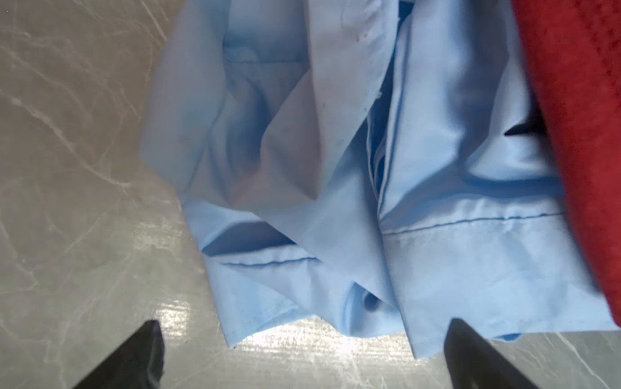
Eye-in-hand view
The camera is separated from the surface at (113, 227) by 5.9 in.
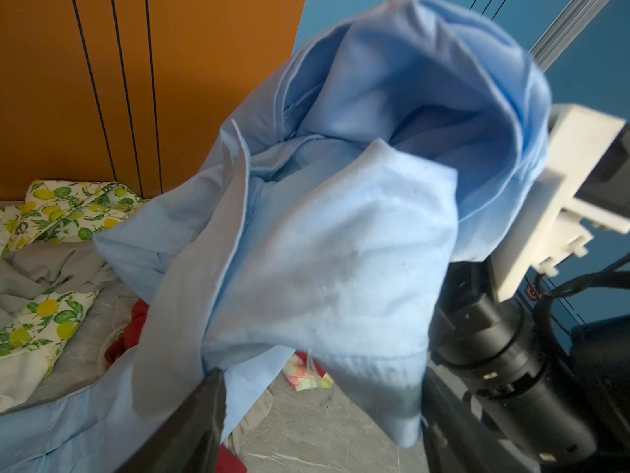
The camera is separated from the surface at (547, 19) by 21.9 in.
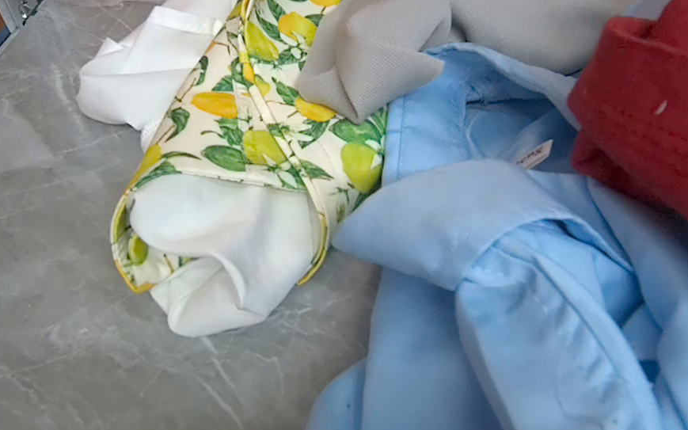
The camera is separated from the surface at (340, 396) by 6.5 in.
